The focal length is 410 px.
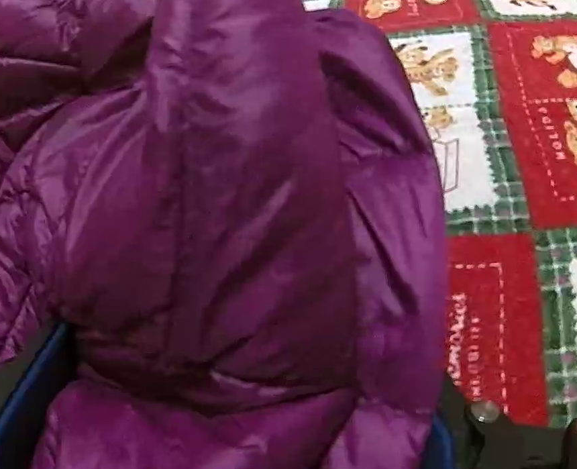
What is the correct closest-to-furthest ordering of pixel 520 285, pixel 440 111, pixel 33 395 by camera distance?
pixel 33 395 → pixel 520 285 → pixel 440 111

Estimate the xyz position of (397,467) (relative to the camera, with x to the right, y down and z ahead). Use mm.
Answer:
(25, 49, 76)

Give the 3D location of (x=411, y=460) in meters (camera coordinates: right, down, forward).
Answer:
(0.028, 0.048, 0.076)

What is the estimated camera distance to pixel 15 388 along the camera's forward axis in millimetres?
70

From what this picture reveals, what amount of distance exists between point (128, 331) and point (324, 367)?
0.043 meters

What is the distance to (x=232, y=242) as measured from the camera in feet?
0.257

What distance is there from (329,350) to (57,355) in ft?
0.211

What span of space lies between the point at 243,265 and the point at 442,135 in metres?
0.117

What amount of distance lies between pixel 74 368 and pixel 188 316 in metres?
0.043

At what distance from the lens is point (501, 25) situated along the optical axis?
0.199 m

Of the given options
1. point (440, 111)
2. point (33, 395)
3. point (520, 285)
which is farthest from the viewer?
point (440, 111)

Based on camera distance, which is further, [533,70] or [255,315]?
[533,70]

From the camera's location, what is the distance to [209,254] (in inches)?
3.10

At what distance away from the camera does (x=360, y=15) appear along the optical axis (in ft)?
0.796

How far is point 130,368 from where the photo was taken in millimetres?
87

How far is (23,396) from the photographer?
70 mm

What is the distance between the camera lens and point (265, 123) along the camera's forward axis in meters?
0.078

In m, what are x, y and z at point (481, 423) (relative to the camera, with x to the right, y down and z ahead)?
(0.044, 0.041, 0.077)

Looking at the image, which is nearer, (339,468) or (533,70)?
(339,468)

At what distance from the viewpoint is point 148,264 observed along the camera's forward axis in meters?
0.081

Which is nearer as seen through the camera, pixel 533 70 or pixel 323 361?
pixel 323 361

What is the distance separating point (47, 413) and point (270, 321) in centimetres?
5.9
